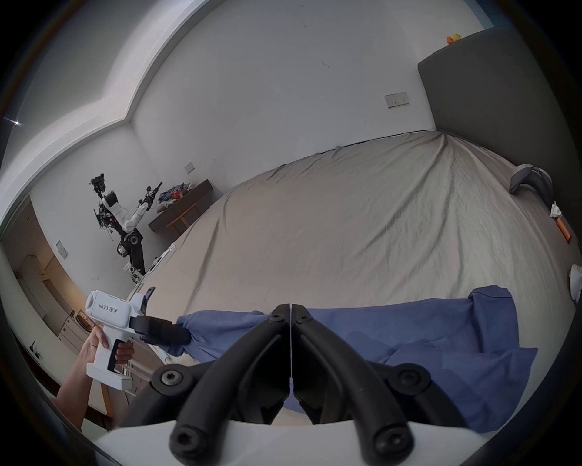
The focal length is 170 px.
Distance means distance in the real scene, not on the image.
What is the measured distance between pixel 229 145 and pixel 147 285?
1375 mm

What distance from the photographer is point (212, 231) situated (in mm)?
837

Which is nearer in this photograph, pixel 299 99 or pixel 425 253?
pixel 425 253

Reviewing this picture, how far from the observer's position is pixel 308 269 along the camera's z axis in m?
0.357

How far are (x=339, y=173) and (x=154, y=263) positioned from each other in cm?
132.3

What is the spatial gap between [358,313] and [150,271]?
1249 millimetres

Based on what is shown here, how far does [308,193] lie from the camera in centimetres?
69.6

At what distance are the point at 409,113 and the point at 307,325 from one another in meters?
1.442

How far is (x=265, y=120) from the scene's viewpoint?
121.5cm

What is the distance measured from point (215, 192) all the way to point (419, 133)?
207.9cm

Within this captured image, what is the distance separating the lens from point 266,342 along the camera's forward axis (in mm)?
68

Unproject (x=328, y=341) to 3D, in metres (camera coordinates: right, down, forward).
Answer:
(0.017, 0.049, 0.067)

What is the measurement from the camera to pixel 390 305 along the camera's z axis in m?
0.212

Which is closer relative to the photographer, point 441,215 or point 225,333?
point 225,333

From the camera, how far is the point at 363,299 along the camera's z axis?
0.246 m

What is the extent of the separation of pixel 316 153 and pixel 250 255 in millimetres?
1114

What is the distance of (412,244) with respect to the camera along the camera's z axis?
0.278 m

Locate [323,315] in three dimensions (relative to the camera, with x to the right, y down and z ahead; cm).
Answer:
(4.9, 12.5, 23.7)

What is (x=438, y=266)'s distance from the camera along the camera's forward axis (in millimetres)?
213

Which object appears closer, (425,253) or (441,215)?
(425,253)

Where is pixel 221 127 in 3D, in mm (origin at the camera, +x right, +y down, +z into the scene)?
(-661, -998, 1348)

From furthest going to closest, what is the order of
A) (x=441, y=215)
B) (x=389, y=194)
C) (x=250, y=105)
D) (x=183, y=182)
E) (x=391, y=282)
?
(x=183, y=182) → (x=250, y=105) → (x=389, y=194) → (x=441, y=215) → (x=391, y=282)

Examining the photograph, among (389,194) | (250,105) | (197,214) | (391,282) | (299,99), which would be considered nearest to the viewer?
(391,282)
